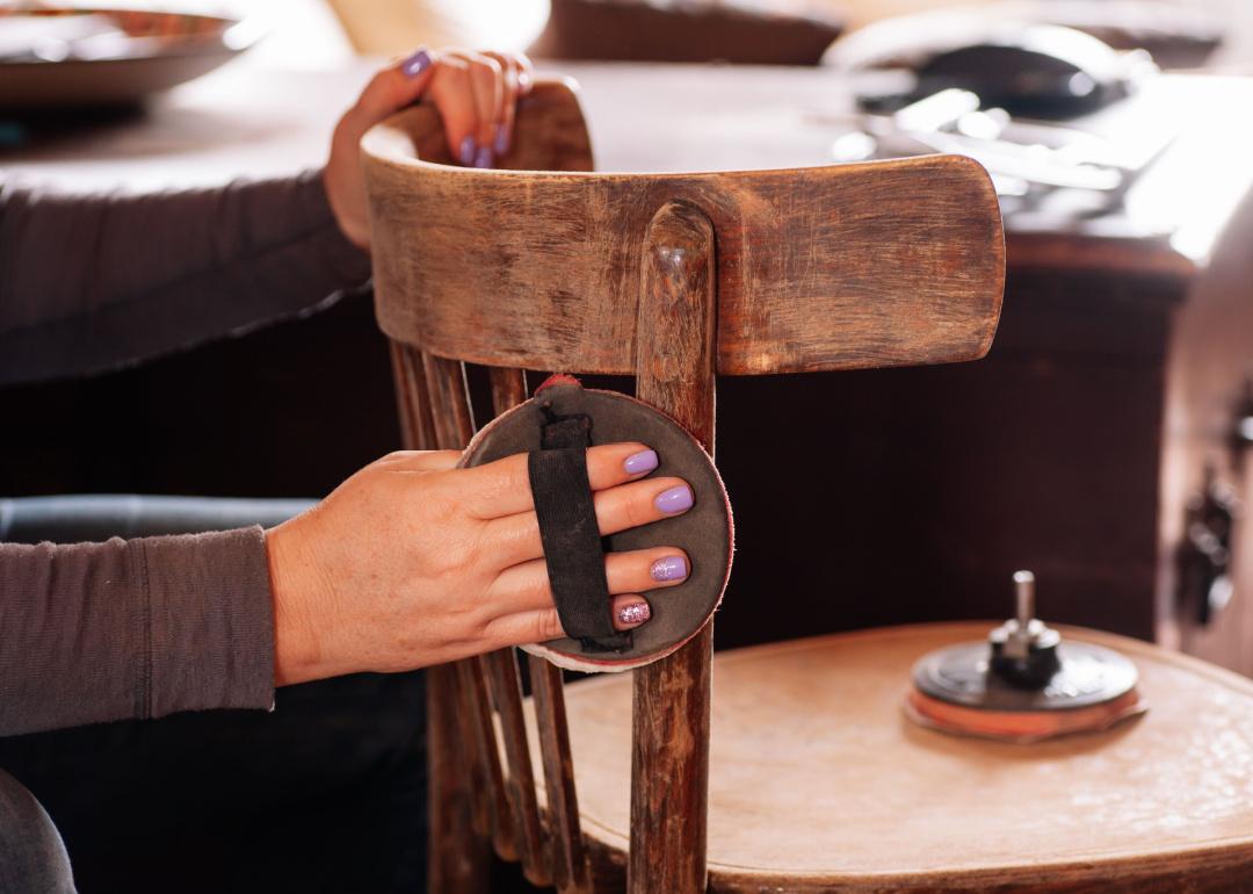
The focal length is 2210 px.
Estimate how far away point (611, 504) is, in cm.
92.4
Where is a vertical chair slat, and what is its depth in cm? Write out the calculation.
Location: (513, 699)
Opposite edges: (498, 367), (535, 882)
Apparent size = sqrt((535 - 498)^2 + (882 - 367)^2) = 516 px
True size: about 24.8 cm
Depth = focal length * true size / apparent size = 2210 * 24.8 / 516 = 106.2 cm
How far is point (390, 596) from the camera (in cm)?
95.2
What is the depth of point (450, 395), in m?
1.011
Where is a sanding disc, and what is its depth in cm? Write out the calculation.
Location: (670, 532)
Opposite edges: (564, 376), (694, 634)
Apparent size = sqrt((694 - 564)^2 + (634 - 376)^2) = 289 px
True size: about 12.3 cm
Depth = focal length * true size / apparent size = 2210 * 12.3 / 289 = 94.1 cm
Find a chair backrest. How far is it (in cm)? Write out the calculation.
Location: (663, 332)
Opposite edges: (463, 891), (714, 175)
Apparent size = sqrt((714 - 463)^2 + (891 - 175)^2) = 759 px
True size: about 31.6 cm
Depth = focal length * true size / apparent size = 2210 * 31.6 / 759 = 92.0 cm
